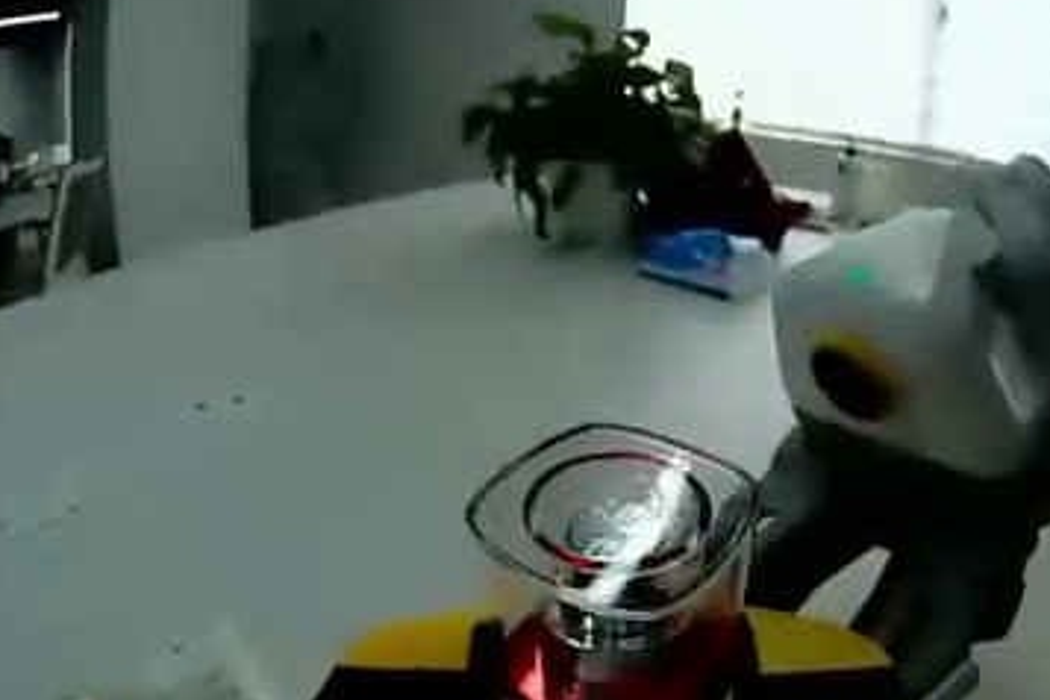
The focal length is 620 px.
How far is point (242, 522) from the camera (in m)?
0.298
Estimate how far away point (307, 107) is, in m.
2.883
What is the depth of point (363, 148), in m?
2.888
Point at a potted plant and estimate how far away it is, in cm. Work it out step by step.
Position in the image: (598, 139)
Edges: (516, 77), (676, 197)
Size in pixels = √((676 - 516)² + (197 - 77)²) = 200 px
Real size ≈ 29.0 cm
Depth = focal length × real size / size in pixels = 620 × 29.0 / 200 = 89.9 cm
